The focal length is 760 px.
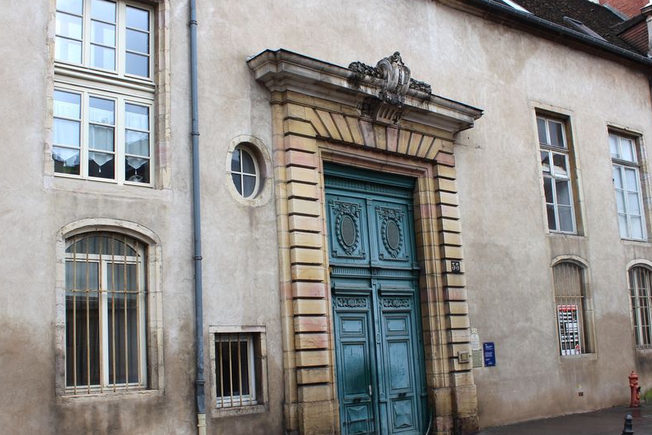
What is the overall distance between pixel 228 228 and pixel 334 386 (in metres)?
2.54

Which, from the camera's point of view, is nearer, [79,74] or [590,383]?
[79,74]

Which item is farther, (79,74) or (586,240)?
(586,240)

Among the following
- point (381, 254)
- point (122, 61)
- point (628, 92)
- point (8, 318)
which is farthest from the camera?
point (628, 92)

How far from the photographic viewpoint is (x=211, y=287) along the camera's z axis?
9.15 m

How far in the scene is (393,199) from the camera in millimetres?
11871

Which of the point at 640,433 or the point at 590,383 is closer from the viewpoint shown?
the point at 640,433

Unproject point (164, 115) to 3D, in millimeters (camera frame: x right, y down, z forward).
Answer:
(-1958, -1226, 9166)

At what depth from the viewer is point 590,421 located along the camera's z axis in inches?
486

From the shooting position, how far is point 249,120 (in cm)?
1000

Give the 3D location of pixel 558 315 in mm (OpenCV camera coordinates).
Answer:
(4133, 1749, 13664)

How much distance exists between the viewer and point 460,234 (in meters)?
12.2

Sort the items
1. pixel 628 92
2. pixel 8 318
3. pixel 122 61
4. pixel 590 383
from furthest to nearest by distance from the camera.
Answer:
pixel 628 92
pixel 590 383
pixel 122 61
pixel 8 318

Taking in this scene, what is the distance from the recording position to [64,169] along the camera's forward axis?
27.6ft

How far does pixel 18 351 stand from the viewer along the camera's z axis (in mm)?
7596

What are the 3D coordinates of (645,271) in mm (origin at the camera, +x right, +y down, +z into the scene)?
(6507, 1104, 15732)

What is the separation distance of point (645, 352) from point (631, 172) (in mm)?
3765

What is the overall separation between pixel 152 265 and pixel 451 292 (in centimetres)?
499

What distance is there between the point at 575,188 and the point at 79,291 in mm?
9910

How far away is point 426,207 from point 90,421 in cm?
619

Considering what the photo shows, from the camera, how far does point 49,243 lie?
8.00m

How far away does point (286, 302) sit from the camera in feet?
32.1

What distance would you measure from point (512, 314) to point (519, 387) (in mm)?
1180
